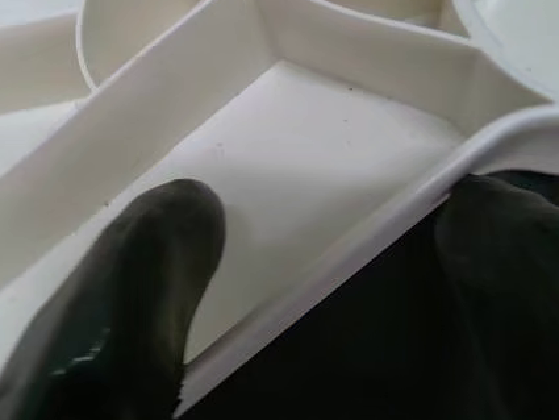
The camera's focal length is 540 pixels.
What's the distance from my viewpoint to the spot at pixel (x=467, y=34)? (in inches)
3.6 in
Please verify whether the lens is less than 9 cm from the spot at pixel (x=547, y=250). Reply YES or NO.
YES
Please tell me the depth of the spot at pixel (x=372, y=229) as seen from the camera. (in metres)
0.090 m
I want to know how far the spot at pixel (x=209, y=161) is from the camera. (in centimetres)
12.7 cm
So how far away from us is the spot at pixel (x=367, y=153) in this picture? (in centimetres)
12.1 cm
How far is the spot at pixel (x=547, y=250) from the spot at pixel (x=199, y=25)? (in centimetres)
7.9 cm
